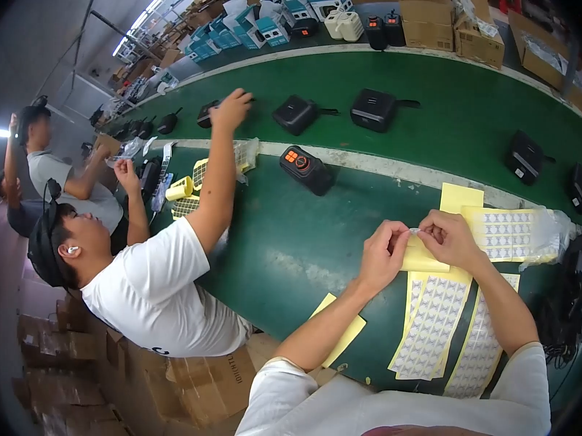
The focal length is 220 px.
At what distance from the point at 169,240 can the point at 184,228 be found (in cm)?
4.4

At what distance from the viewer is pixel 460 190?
334mm

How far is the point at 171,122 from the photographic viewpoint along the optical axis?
0.884 m

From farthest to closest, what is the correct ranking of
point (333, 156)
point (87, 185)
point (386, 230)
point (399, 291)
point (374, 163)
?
point (87, 185), point (333, 156), point (374, 163), point (399, 291), point (386, 230)

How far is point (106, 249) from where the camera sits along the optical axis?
0.438 metres

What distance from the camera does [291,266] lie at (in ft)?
1.462

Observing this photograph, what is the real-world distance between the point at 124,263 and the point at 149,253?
65 millimetres

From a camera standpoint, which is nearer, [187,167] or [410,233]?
[410,233]

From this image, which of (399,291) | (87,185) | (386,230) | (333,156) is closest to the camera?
(386,230)

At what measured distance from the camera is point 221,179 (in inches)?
19.08

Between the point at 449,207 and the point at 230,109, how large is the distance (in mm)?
558

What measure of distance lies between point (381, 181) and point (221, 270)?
42.3 cm

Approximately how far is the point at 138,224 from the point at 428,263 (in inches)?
32.75

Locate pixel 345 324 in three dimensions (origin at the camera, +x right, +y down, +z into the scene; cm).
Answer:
(9.3, 17.9, 34.0)

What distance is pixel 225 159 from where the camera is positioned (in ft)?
1.650

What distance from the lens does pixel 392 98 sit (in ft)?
1.317

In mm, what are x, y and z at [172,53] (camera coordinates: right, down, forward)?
(-1468, -2097, 1951)

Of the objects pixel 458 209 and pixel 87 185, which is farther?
pixel 87 185

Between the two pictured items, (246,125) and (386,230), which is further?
(246,125)

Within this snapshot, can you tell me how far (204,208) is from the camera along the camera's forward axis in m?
0.467

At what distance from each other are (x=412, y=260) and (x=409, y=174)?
0.178 metres

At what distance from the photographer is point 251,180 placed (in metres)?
0.569

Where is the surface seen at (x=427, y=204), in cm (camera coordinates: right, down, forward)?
(25.5, -2.5, 36.0)
